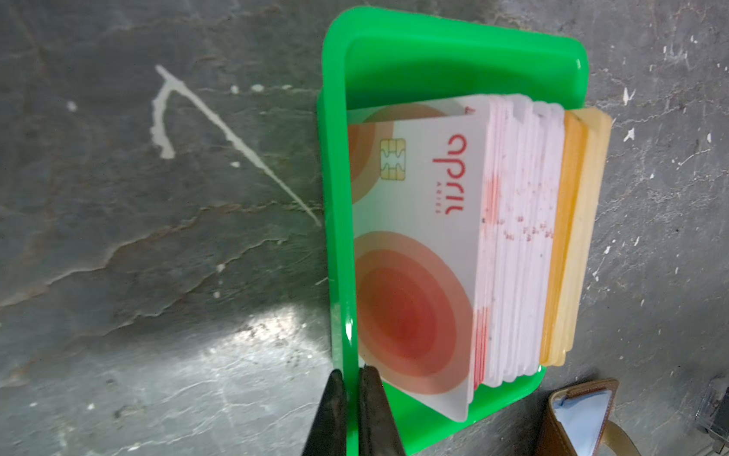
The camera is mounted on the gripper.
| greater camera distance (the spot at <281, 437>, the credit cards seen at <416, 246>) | spot at <281, 437> |
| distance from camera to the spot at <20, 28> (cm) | 7 |
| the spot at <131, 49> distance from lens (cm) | 8 |
